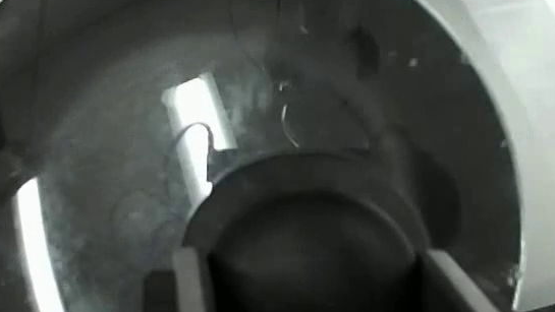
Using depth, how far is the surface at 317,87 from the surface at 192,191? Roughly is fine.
approx 2 inches
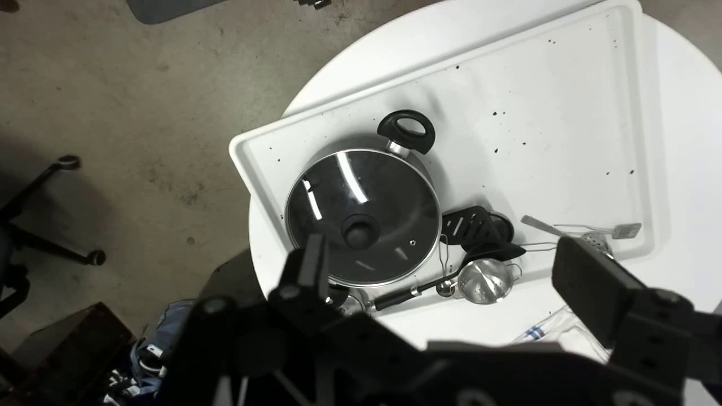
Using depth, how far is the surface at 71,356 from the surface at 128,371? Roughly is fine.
approx 9 inches
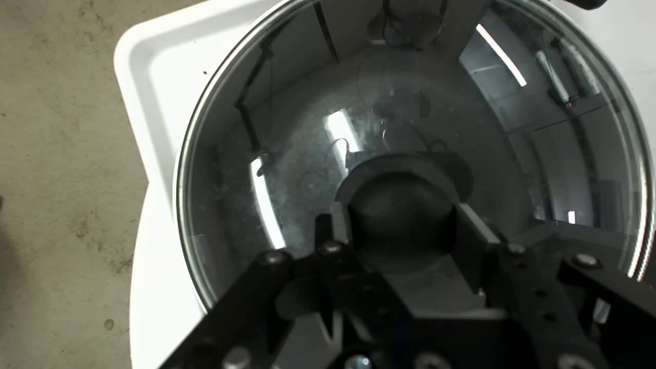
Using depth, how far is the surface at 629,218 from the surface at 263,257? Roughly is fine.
approx 8 inches
